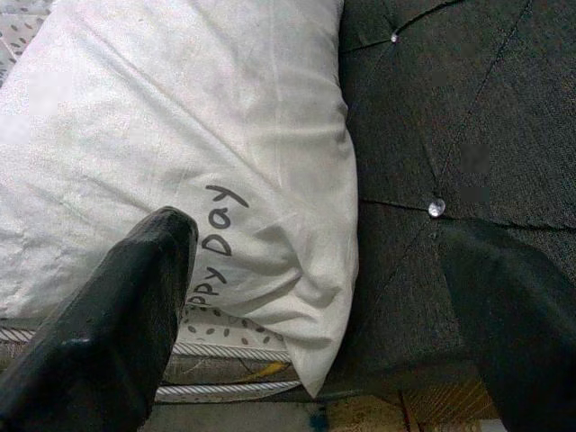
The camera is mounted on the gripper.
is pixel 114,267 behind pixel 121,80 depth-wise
no
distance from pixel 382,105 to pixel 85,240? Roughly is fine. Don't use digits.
thirty-seven centimetres
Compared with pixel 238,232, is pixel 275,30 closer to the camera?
no
